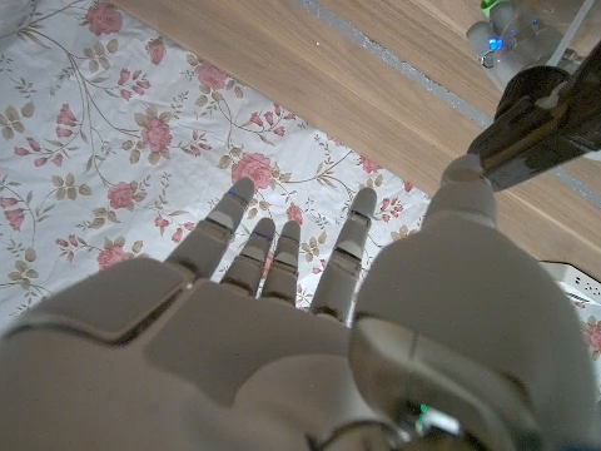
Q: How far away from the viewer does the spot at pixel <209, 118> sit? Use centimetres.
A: 57.1 centimetres
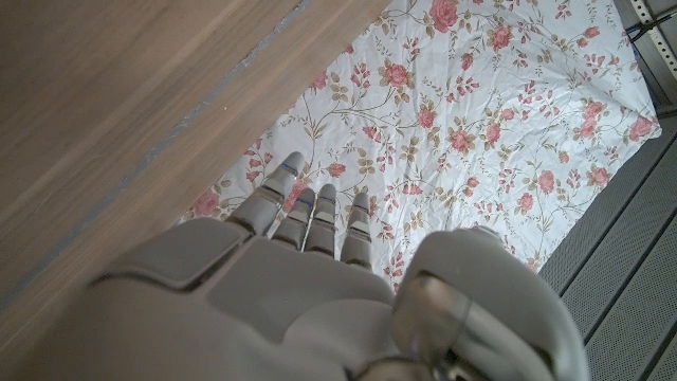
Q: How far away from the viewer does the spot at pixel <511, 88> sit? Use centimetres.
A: 66.0 centimetres
